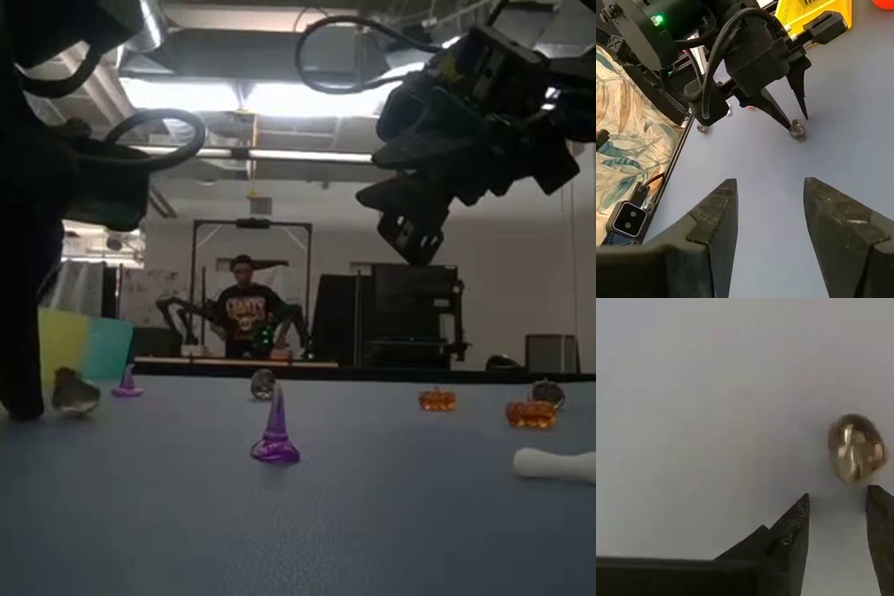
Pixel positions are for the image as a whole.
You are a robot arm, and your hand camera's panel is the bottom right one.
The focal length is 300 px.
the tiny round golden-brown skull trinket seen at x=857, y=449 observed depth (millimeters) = 89
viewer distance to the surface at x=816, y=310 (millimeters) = 97
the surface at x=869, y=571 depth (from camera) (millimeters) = 100
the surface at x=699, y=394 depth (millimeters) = 105
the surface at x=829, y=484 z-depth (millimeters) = 101
